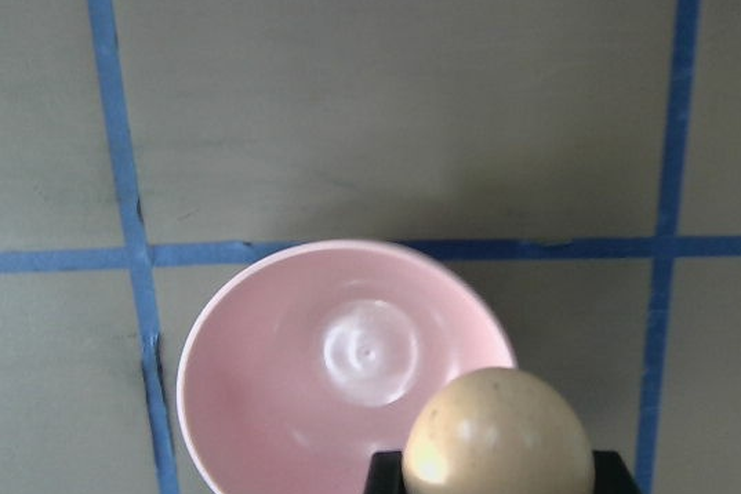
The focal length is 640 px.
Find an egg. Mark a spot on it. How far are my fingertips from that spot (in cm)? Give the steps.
Where the fingertips would meet: pixel (494, 489), depth ≈ 16.0 cm
Egg: pixel (498, 471), depth ≈ 13.1 cm
Ahead = object depth - fingertip depth = 13.1 - 16.0 = -2.9 cm
Right of the fingertips ≈ -0.1 cm
Down from the fingertips ≈ -1.5 cm
Straight-line distance = sqrt(ahead^2 + right^2 + down^2) = sqrt((-2.9)^2 + (-0.1)^2 + (-1.5)^2) = 3.3 cm
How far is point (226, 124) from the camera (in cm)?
27.3
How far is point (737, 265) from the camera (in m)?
0.288
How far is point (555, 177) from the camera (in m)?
0.278
